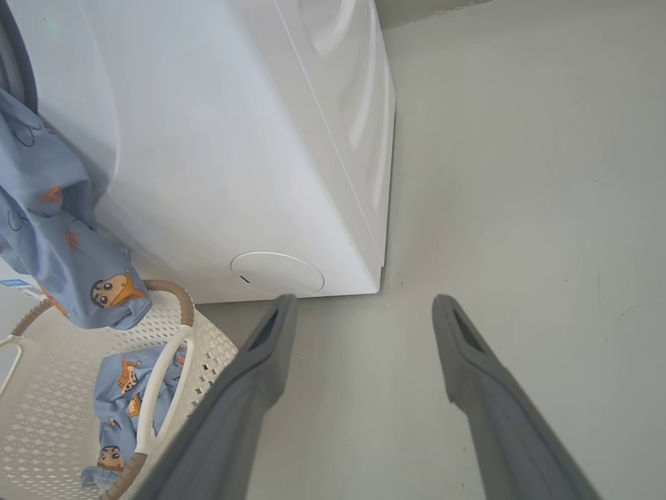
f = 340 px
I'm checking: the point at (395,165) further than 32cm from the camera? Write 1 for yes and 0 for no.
1
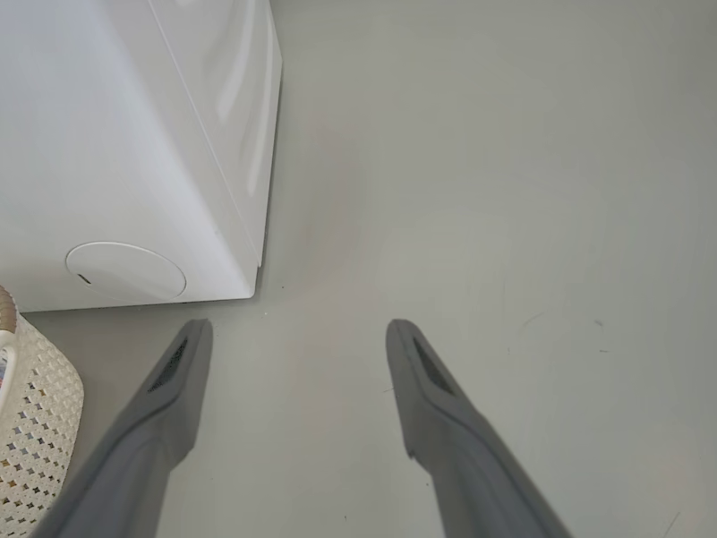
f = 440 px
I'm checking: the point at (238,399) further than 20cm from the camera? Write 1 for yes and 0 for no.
1
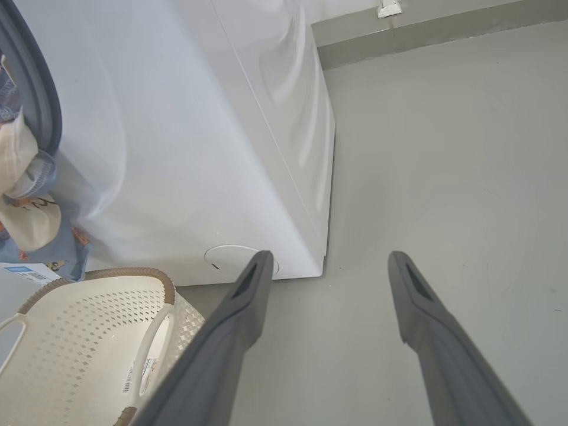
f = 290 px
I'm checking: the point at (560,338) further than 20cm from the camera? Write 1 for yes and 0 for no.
1
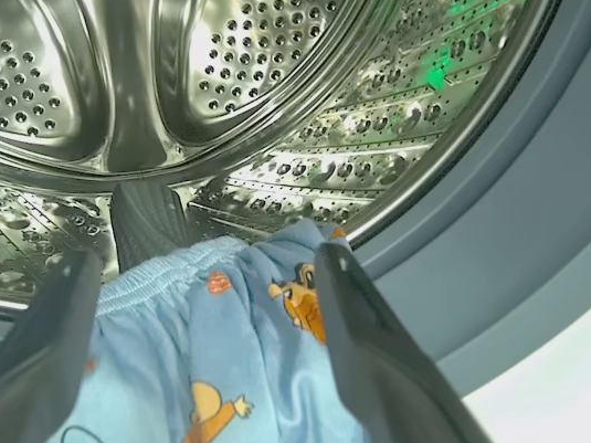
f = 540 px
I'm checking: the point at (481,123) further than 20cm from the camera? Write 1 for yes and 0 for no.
1
